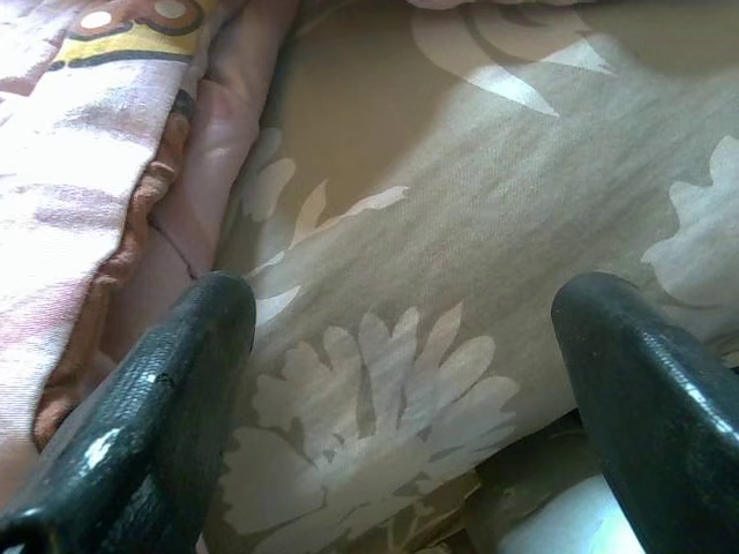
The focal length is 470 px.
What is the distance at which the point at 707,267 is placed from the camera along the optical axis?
144 mm

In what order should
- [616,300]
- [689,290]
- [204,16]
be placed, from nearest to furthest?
[616,300] → [689,290] → [204,16]

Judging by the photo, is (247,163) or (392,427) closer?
(392,427)

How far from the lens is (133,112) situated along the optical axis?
5.45 inches

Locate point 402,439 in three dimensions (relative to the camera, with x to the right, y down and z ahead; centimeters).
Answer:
(1.0, 5.3, 15.5)

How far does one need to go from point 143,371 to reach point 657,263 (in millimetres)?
145

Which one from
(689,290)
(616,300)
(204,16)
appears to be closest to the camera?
(616,300)

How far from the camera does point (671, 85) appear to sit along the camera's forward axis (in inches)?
5.69

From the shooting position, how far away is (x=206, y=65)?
0.543 ft

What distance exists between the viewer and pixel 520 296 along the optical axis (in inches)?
5.77

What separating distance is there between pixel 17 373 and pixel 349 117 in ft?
0.42

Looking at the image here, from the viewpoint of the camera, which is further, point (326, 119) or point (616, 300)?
point (326, 119)

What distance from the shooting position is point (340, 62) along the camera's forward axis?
183 mm

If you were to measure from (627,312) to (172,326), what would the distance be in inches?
2.90

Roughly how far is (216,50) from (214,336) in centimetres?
13.6

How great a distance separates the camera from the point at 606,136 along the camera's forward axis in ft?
0.48

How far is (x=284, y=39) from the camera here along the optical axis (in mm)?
195

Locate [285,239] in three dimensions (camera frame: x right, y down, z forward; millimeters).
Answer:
(-29, -13, 161)

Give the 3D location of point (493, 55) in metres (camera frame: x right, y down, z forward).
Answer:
(0.042, -0.076, 0.160)

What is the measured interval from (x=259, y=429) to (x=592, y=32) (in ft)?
0.56

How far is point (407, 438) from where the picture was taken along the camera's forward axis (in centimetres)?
15.5

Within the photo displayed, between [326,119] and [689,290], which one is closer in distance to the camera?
[689,290]

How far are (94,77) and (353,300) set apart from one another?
10.5cm
